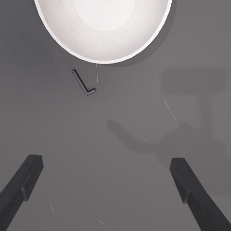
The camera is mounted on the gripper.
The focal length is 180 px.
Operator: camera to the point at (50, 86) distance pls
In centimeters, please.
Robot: 22.4cm
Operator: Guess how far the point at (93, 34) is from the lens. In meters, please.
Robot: 0.190m
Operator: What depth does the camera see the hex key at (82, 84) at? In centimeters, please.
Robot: 21.9cm
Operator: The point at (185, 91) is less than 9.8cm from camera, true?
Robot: no
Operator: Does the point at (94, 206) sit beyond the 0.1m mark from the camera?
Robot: yes
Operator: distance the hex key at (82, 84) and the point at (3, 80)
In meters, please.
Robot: 0.099m
